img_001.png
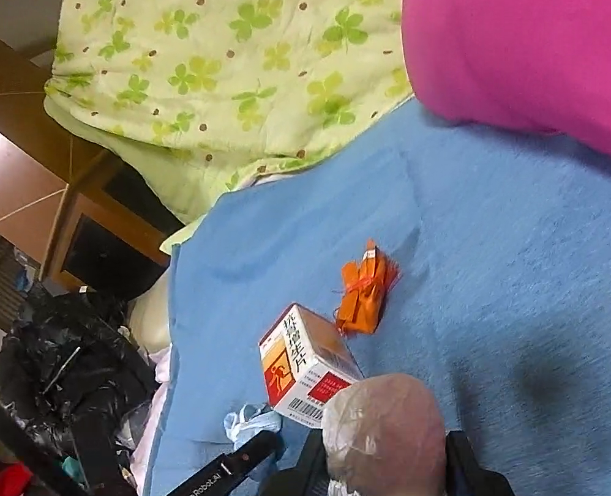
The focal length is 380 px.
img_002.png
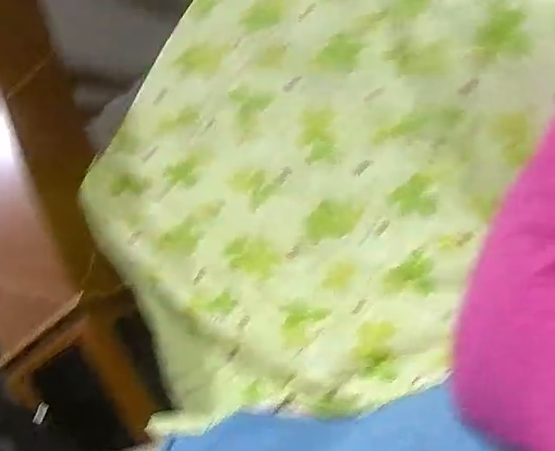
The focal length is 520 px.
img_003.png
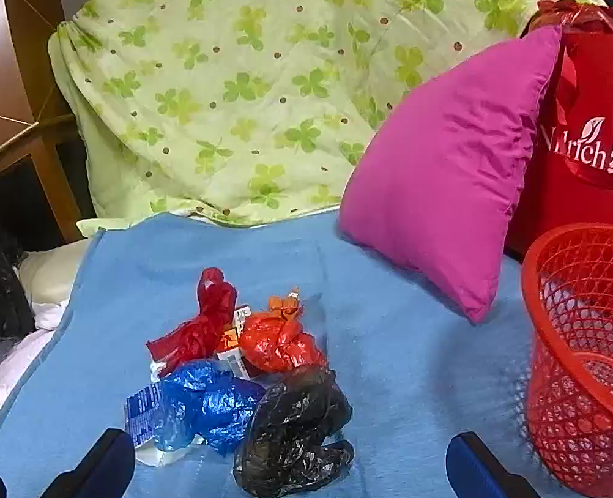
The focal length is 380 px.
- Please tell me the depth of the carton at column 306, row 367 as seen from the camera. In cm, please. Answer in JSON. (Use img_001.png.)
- {"value_cm": 21.3}
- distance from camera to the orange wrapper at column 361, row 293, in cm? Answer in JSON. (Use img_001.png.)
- {"value_cm": 26.3}
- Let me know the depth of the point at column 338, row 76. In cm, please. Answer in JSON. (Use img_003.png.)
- {"value_cm": 99.1}
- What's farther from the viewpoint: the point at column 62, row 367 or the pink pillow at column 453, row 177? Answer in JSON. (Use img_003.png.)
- {"value": "point at column 62, row 367"}
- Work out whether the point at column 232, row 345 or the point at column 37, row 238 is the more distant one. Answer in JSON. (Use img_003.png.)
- {"value": "point at column 37, row 238"}
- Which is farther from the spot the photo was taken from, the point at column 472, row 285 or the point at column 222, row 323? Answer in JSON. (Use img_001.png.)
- {"value": "point at column 222, row 323"}
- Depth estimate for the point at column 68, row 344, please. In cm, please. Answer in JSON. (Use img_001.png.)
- {"value_cm": 80.1}
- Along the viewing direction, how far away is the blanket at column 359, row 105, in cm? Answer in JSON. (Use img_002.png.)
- {"value_cm": 111.8}
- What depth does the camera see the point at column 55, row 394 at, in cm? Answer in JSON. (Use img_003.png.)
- {"value_cm": 41.9}
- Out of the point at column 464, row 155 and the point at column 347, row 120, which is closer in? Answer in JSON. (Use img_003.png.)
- {"value": "point at column 464, row 155"}
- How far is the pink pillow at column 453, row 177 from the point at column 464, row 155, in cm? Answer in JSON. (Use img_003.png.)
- {"value_cm": 3.0}
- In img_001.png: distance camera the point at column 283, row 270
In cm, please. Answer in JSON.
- {"value_cm": 46.3}
